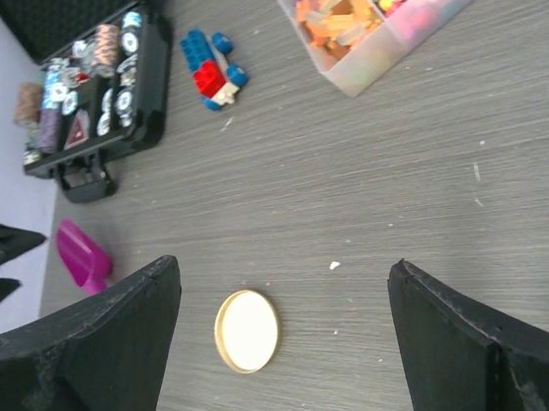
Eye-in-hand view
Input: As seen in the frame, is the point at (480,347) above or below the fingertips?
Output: below
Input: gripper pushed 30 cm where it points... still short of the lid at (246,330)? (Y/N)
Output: N
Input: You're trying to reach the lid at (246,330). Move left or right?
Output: left
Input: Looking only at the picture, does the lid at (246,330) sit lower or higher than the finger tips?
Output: lower
